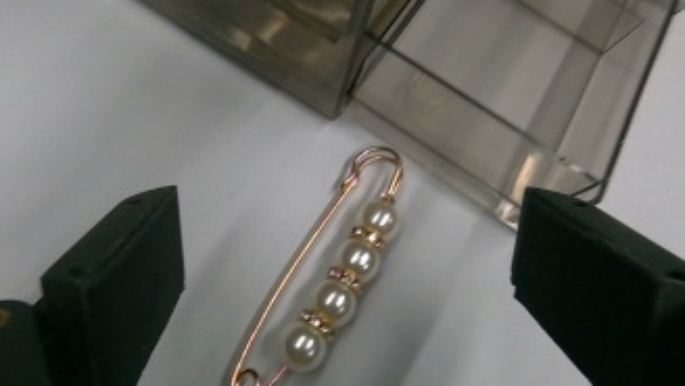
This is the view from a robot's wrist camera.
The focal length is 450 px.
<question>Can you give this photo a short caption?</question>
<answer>A gold-coloured safety pin with pearl-like beads lies between a robot's dark gripper jaws.</answer>
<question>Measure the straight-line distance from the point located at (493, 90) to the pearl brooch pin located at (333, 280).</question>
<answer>3.4 inches</answer>
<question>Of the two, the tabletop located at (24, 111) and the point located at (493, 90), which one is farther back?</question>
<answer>the point located at (493, 90)</answer>
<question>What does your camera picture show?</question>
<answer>It shows a beaded, gold-coloured safety pin on a light surface near some clear grey plastic, with my dark gripper jaws on either side.</answer>
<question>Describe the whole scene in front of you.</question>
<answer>A gold-coloured safety-pin brooch with four pearl-like beads lies on a pale, smooth surface. Behind it are see-through, smoky-grey plastic walls that look like parts of a container or containers. My two dark gripper jaws come in from the left and right edges.</answer>
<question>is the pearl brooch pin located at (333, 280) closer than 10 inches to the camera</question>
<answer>yes</answer>
